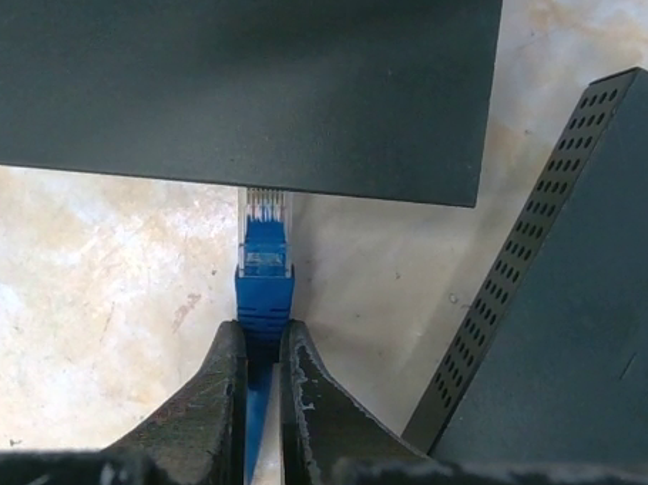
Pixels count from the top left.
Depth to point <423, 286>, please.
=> 14.9 centimetres, roughly.
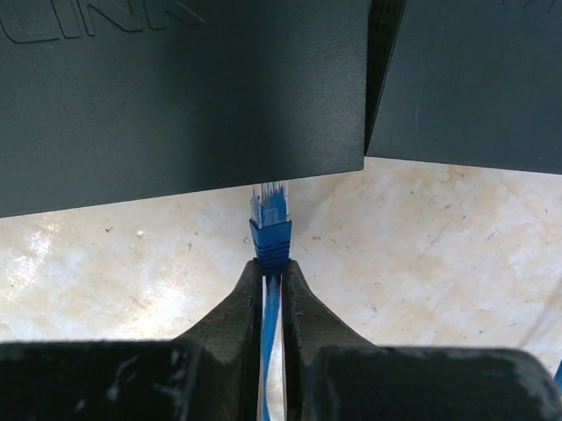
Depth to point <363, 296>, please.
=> 17.8 centimetres, roughly.
